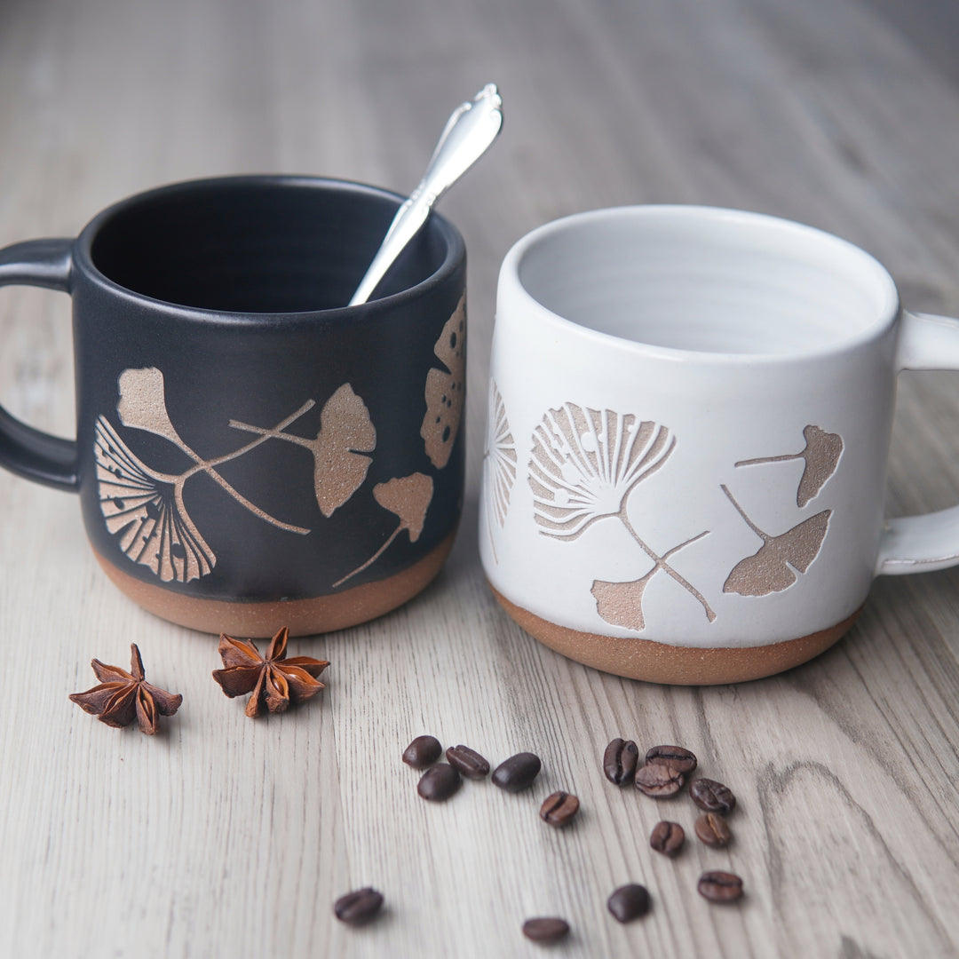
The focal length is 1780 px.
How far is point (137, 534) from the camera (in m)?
0.401
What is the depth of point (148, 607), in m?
0.414
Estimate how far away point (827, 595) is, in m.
0.391
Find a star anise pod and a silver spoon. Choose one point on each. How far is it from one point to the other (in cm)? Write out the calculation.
Star anise pod: at (266, 673), depth ≈ 39.4 cm
Silver spoon: at (438, 178), depth ≈ 41.2 cm
Gap across the image ≈ 11.9 cm
Depth gap = 41.2 − 39.4 = 1.8 cm
Straight-line distance = √(gap across the image² + depth gap²) = √(11.9² + 1.8²) = 12.0 cm
